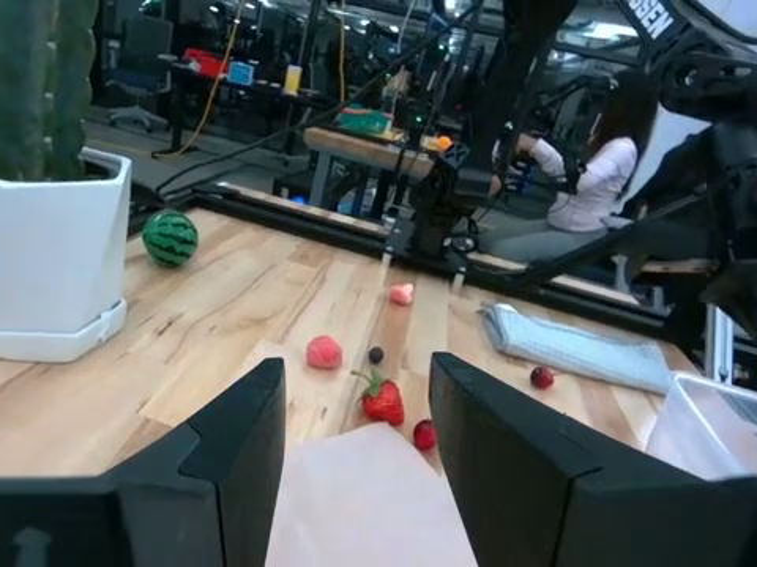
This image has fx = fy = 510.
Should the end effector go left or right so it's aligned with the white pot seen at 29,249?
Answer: left
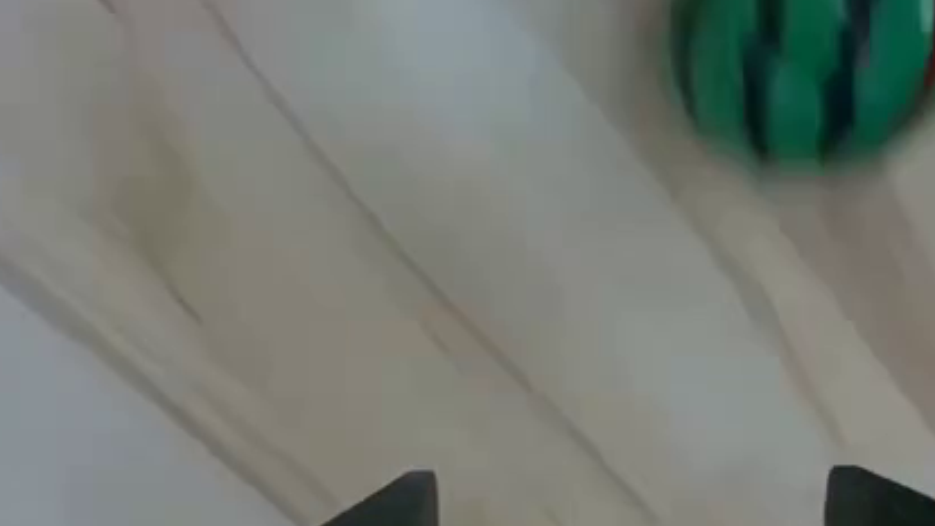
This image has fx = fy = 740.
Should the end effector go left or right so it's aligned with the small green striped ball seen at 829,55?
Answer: right
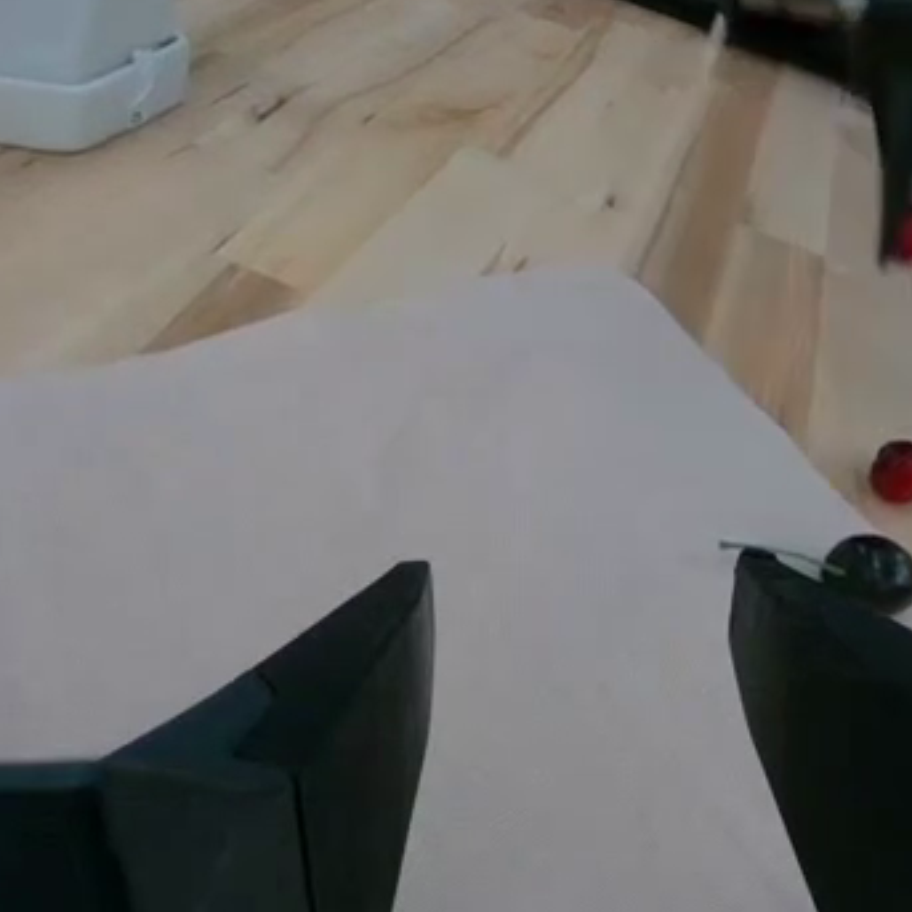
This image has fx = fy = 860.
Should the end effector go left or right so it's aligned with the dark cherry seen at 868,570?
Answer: right
